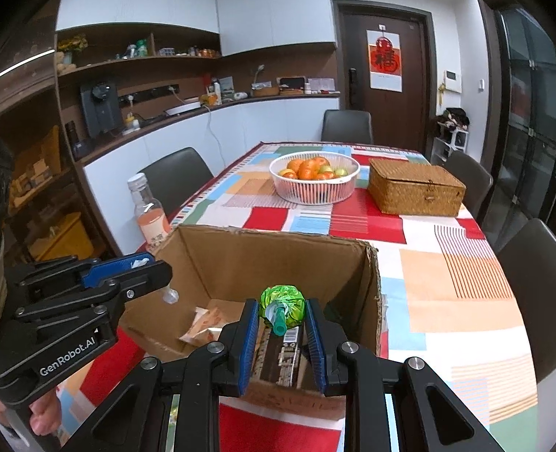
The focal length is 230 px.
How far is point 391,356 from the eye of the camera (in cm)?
23.4

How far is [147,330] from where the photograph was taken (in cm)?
20.4

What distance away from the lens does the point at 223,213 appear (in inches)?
22.83

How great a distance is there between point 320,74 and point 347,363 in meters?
2.288

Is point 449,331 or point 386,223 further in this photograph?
point 386,223

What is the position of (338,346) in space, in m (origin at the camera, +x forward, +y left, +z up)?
(0.073, -0.023, -0.045)

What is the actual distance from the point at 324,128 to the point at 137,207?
1506 mm

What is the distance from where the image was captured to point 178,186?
0.899m

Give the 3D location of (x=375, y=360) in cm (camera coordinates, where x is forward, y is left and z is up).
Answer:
(6.3, -3.4, -4.6)

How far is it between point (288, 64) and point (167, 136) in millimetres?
1420

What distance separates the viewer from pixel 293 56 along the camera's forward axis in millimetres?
1713

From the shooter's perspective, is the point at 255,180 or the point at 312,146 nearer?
the point at 255,180

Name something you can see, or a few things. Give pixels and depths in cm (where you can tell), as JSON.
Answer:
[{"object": "dark carton", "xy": [283, 352]}, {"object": "wicker box", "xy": [415, 189], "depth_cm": 45.8}, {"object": "green lollipop", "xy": [283, 303], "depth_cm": 11.0}, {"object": "white fruit basket", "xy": [315, 182], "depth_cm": 51.8}]

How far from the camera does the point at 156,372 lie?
0.184 feet

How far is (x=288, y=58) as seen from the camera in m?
1.733

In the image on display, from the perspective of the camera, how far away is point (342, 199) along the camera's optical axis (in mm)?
574

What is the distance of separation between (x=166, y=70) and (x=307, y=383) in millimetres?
2135

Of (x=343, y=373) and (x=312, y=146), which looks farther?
(x=312, y=146)
